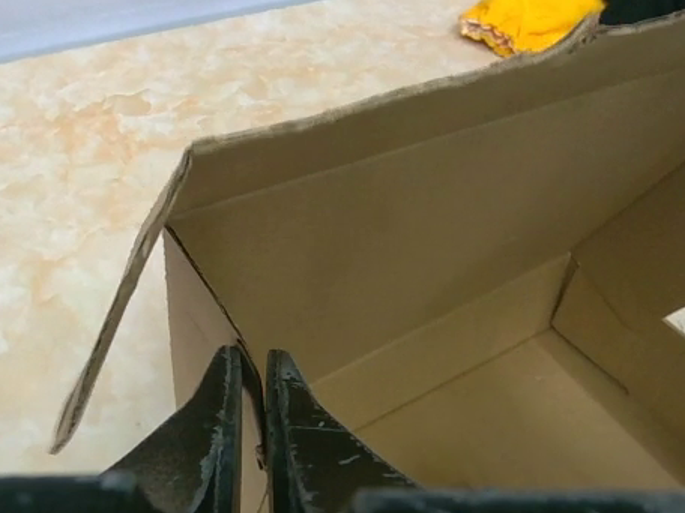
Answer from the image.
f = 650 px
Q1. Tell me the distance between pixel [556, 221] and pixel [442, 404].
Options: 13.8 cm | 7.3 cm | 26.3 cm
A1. 13.8 cm

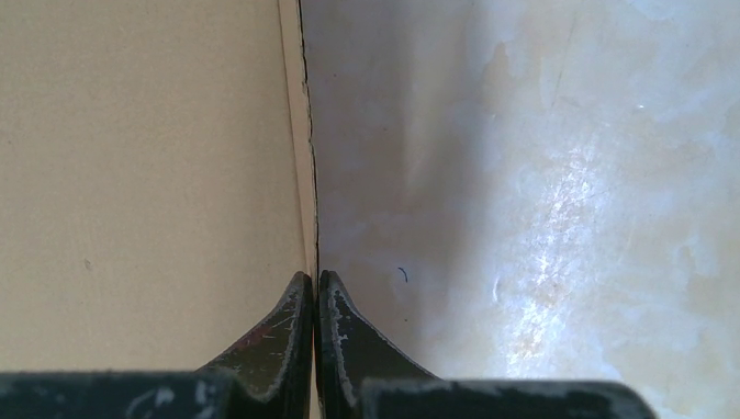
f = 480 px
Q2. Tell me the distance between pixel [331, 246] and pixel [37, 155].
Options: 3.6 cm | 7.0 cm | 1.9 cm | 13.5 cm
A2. 13.5 cm

